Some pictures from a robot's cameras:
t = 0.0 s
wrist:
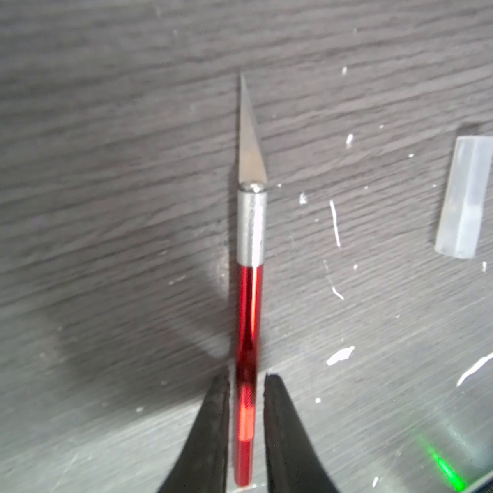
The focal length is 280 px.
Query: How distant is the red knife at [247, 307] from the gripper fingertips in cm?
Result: 3.4
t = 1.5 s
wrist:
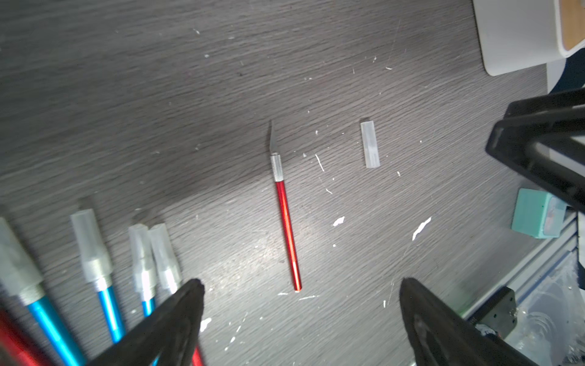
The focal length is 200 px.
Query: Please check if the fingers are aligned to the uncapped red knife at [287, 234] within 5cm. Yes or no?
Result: Yes.
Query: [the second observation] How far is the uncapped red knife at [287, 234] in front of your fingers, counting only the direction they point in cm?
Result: 7.1
